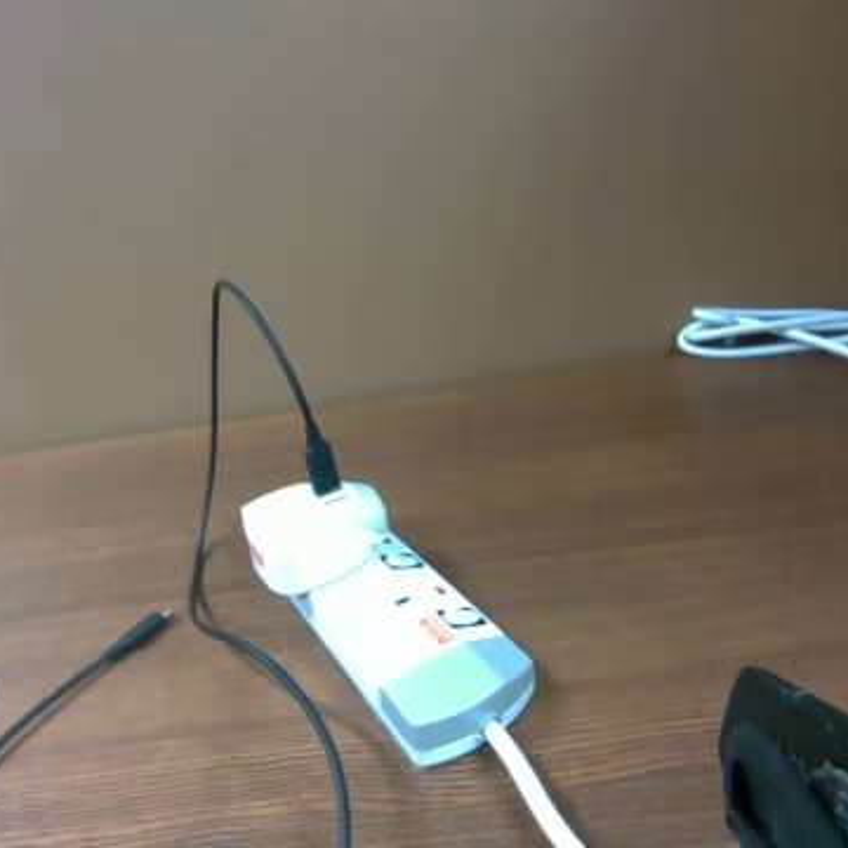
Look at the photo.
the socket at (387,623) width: 0.065 m
